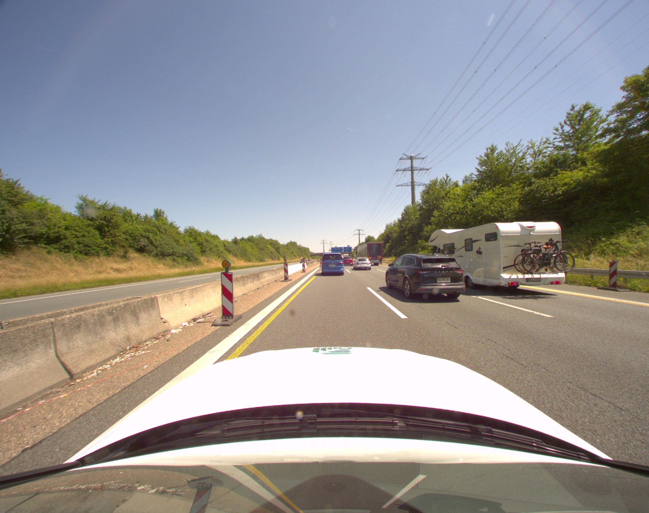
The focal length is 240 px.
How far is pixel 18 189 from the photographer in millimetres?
23119

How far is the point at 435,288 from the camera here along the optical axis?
7681 millimetres

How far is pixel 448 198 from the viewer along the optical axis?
34309 mm

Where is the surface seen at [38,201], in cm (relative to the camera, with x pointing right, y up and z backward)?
(-3047, 553, -2546)

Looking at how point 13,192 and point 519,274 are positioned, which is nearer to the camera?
point 519,274

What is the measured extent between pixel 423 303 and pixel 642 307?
18.6ft

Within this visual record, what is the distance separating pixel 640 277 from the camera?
9914mm

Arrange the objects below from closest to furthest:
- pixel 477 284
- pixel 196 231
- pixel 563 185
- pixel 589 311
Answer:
pixel 589 311, pixel 477 284, pixel 563 185, pixel 196 231

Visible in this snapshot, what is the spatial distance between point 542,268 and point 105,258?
134 feet

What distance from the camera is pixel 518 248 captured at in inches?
338

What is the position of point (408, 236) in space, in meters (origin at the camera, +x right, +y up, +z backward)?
(19.62, 4.56, -60.09)

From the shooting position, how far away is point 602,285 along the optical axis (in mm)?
11059

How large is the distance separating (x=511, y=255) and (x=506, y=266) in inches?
17.0

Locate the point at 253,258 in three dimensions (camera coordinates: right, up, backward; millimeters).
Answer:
(-23840, -1067, -76681)

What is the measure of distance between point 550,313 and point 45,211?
40.5 m

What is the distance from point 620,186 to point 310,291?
24015 millimetres

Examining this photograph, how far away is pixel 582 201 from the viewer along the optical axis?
1903 cm

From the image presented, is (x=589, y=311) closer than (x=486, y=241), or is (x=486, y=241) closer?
(x=589, y=311)

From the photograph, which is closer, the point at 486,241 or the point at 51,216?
the point at 486,241

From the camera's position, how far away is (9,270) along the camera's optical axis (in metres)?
19.7

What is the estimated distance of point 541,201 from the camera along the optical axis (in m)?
21.4

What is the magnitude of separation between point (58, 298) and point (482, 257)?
22.8m

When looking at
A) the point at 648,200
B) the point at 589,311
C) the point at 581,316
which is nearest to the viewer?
the point at 581,316
